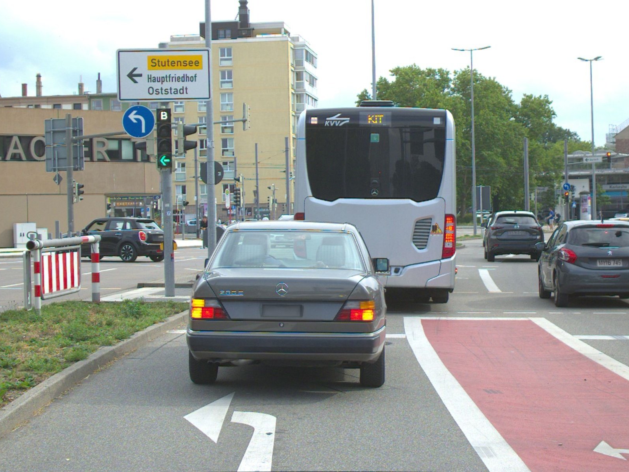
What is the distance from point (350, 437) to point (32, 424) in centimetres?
224

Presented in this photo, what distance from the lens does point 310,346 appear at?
10439 millimetres

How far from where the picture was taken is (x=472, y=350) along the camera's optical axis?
15307 millimetres

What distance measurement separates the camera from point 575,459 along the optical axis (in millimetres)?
8499

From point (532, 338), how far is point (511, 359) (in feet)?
8.53

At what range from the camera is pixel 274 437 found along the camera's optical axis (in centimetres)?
913

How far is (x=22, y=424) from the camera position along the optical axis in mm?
9227

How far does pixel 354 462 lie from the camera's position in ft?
27.3

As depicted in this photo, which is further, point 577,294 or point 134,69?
point 134,69

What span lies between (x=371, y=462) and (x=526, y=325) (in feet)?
35.7

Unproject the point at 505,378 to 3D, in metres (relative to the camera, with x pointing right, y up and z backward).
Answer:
(1.80, -1.33, -12.69)

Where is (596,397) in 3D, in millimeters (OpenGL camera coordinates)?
(2379, -1352, -11359)

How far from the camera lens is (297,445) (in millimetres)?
8954

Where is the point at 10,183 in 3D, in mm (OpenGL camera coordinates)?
(-16229, 2798, -71928)

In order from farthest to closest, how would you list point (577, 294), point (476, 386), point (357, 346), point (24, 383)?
point (577, 294) → point (476, 386) → point (24, 383) → point (357, 346)

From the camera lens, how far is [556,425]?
9.86 metres

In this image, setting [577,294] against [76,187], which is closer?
[577,294]

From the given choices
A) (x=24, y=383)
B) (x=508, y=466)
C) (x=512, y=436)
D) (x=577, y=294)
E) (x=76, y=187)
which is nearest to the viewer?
(x=508, y=466)

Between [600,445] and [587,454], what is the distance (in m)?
0.34

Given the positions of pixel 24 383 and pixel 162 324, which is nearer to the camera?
pixel 24 383

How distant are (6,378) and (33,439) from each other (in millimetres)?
2498

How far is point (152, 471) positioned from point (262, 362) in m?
2.55

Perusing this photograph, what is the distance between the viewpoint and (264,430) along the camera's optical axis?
376 inches
